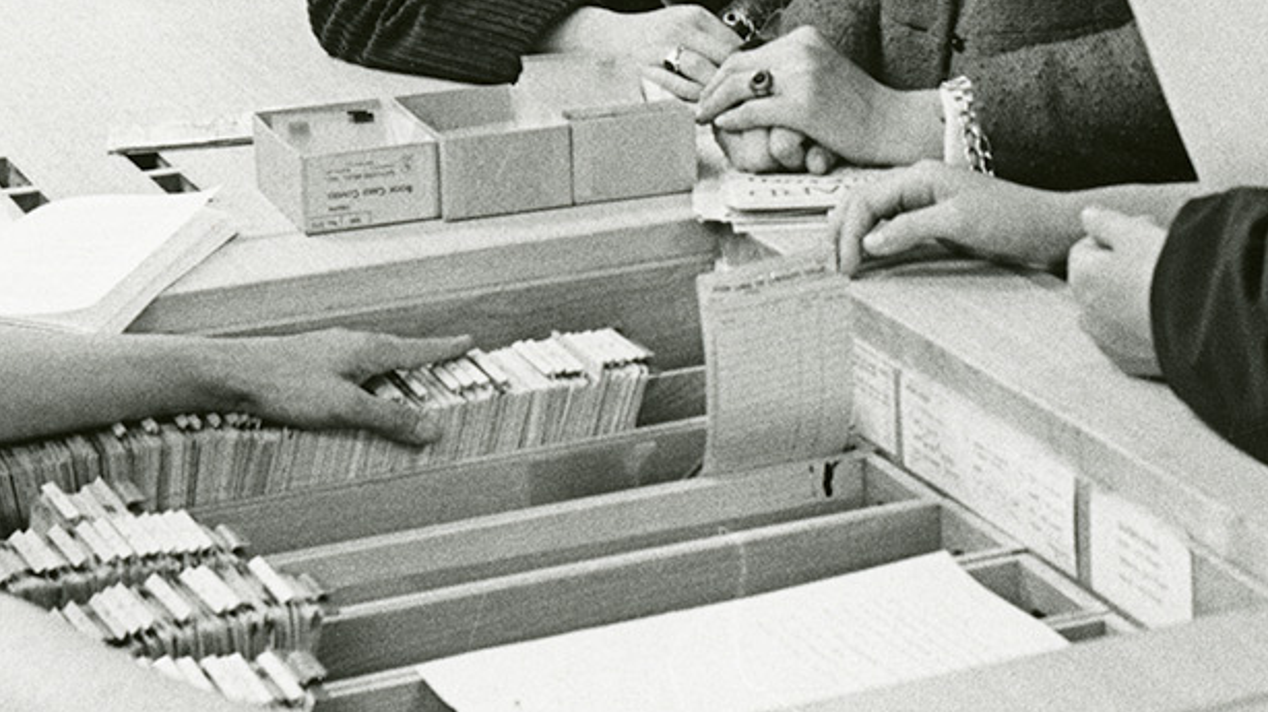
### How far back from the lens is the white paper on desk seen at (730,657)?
Roughly 190.6 centimetres from the viewpoint.

